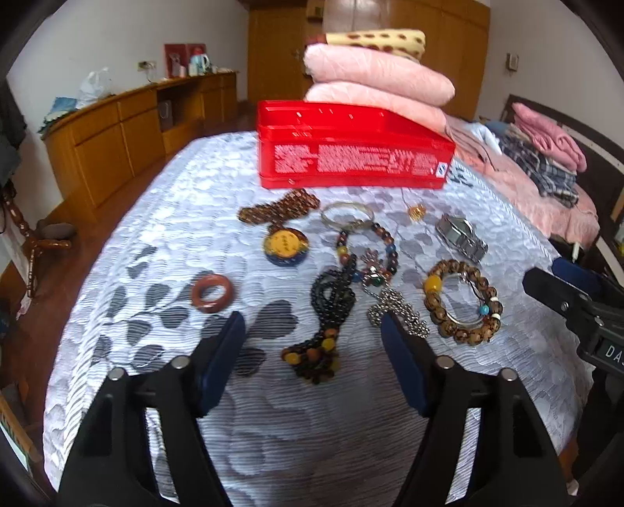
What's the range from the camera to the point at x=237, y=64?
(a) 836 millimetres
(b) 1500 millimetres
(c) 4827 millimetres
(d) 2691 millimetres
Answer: (d) 2691 millimetres
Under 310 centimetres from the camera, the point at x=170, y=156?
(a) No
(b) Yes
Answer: (b) Yes
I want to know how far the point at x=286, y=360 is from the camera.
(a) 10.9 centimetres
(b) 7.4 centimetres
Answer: (a) 10.9 centimetres
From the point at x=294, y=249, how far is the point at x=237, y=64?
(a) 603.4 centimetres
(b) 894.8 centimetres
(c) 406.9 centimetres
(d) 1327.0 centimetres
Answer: (c) 406.9 centimetres
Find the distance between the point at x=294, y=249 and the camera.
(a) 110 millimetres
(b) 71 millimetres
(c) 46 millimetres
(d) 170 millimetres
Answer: (d) 170 millimetres
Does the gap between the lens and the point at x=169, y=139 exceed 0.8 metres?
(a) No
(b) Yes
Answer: (b) Yes
